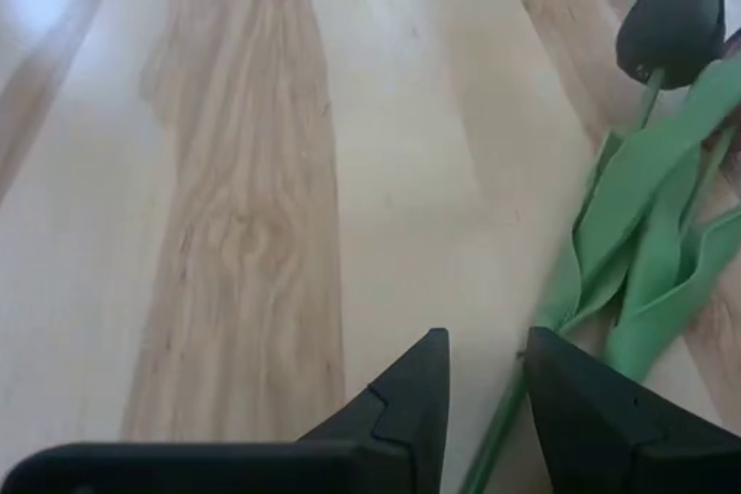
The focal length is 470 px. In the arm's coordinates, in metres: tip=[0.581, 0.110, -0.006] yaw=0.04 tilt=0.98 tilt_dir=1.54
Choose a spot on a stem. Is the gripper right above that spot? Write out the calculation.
Stem: at (500, 416)
Where the gripper would land: (485, 353)
Offset right in the picture ~ 0.002 m
Offset up in the picture ~ -0.015 m
Picture right, in the arm's axes = (cos(yaw), sin(yaw)) = (cos(0.04), sin(0.04)) = (0.999, 0.040)
Picture up, in the arm's axes = (-sin(yaw), cos(yaw)) = (-0.040, 0.999)
Move = offset right * picture right + offset up * picture up = 0.002 * (0.999, 0.040) + (-0.015) * (-0.040, 0.999) = (0.003, -0.015) m
New position = tip + move = (0.581, 0.110) + (0.003, -0.015) = (0.584, 0.095) m
Distance to move = sqrt(0.003**2 + (-0.015)**2) = 0.015 m
Lined up (within 0.02 m)? 0.015 < 0.02, so yes
